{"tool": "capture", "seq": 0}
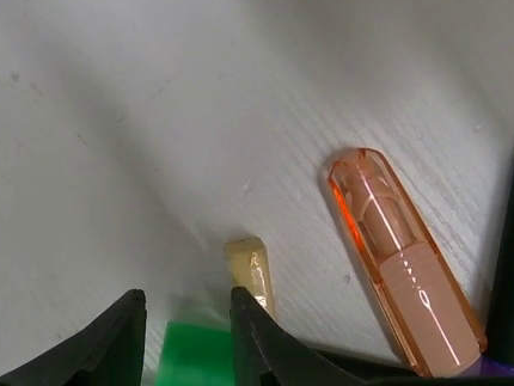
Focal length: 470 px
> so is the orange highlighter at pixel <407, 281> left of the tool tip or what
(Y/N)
N
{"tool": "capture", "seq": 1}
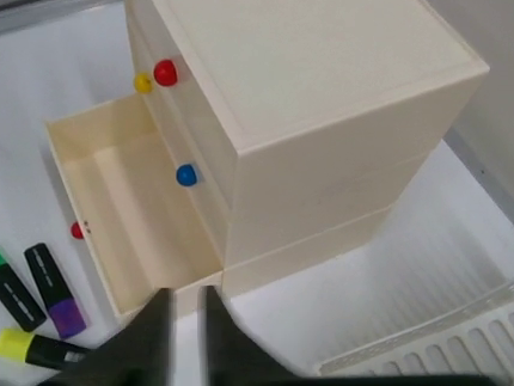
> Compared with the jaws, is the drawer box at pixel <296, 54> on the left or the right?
Right
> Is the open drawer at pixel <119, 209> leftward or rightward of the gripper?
Left
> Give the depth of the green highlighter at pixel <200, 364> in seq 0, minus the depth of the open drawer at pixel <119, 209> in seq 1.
-35 centimeters
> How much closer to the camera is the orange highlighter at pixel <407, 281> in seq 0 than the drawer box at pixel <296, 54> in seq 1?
13 centimeters
